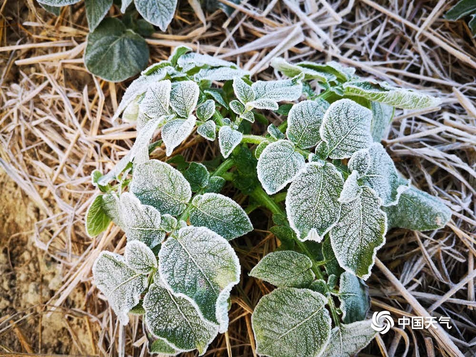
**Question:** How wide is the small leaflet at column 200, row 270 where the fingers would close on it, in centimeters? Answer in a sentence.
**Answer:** I'd say 4.2 centimetres.

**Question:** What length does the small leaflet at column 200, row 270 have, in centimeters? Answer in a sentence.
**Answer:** It's 6.0 centimetres long.

